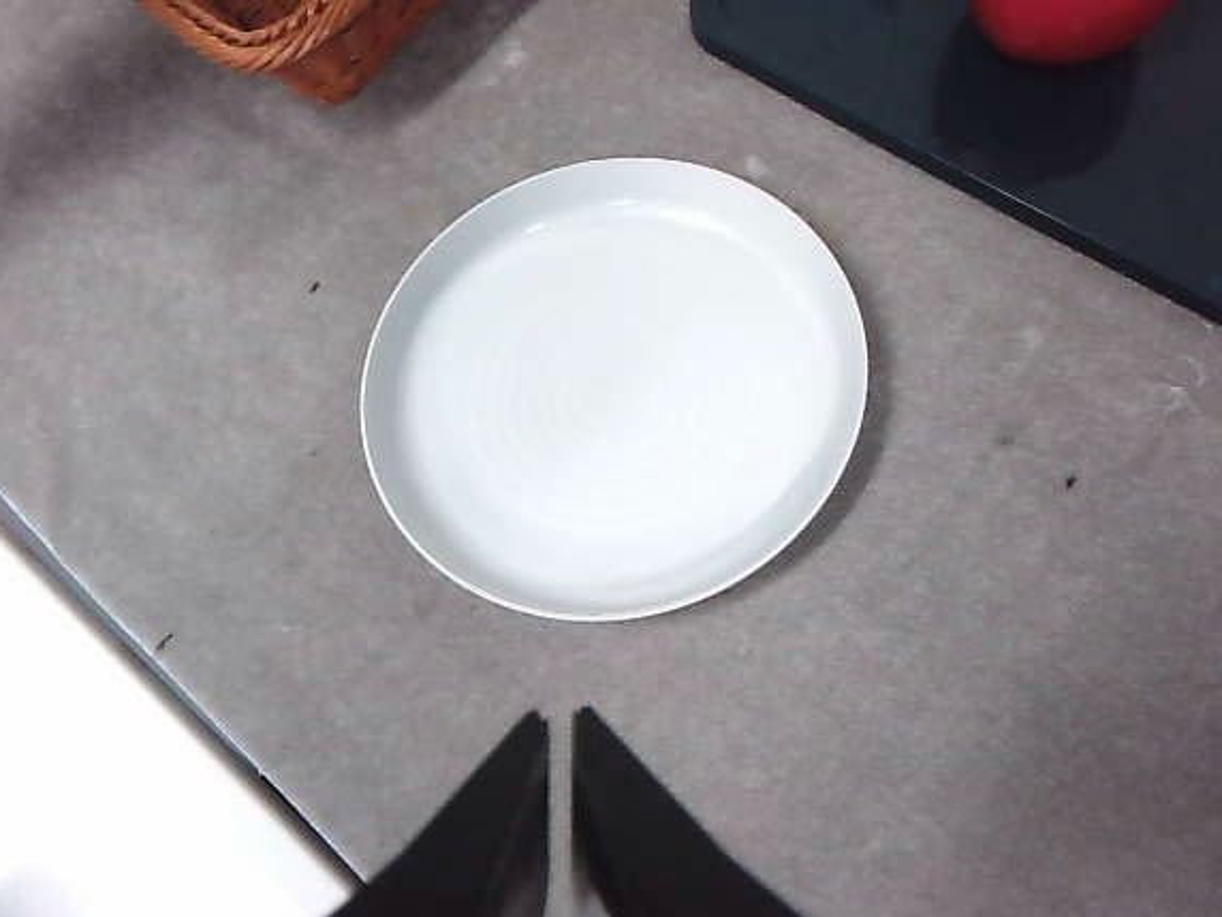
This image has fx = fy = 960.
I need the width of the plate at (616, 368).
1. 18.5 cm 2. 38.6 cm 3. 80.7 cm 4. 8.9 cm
1
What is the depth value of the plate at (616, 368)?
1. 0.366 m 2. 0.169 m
1
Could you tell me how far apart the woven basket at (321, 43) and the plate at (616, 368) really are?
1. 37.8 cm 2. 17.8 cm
2
